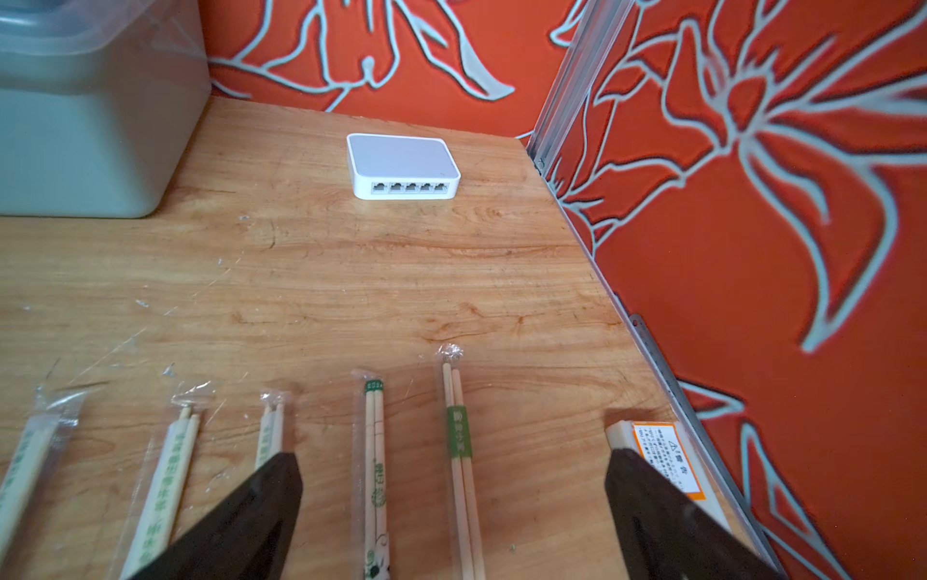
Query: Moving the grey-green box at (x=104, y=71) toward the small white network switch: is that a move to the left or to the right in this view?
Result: right
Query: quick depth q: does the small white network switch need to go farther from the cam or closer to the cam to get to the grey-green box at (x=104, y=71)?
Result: closer
